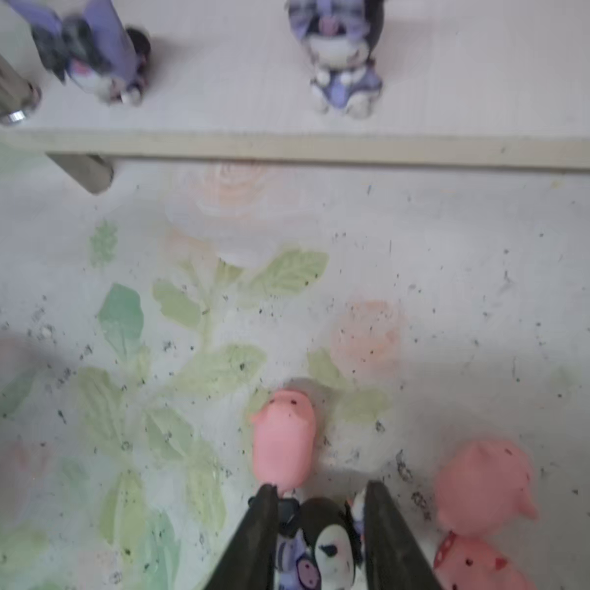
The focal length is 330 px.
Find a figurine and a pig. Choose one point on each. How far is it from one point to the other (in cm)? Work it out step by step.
Figurine: at (85, 45), depth ≈ 14.8 cm
Pig: at (482, 484), depth ≈ 14.3 cm
Gap in the image plane ≈ 25.2 cm
Depth gap = 14.8 − 14.3 = 0.5 cm
Distance = √(gap in the image plane² + depth gap²) = √(25.2² + 0.5²) = 25.2 cm
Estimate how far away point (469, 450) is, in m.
0.154
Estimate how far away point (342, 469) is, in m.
0.176
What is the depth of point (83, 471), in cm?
19.4
